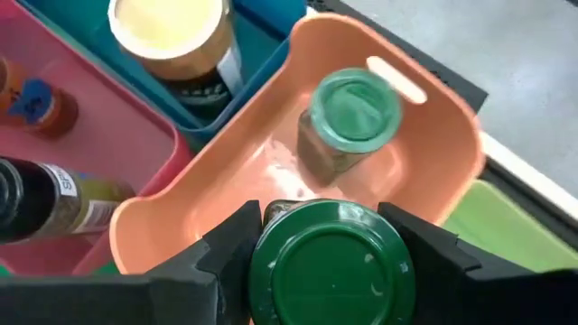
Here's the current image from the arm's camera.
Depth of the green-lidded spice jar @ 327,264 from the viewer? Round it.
The camera is 8 centimetres from the green-lidded spice jar @ 327,264.
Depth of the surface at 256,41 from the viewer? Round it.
The camera is 27 centimetres from the surface at 256,41.
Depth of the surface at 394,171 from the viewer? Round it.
The camera is 24 centimetres from the surface at 394,171.
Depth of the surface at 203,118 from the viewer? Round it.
The camera is 23 centimetres from the surface at 203,118.
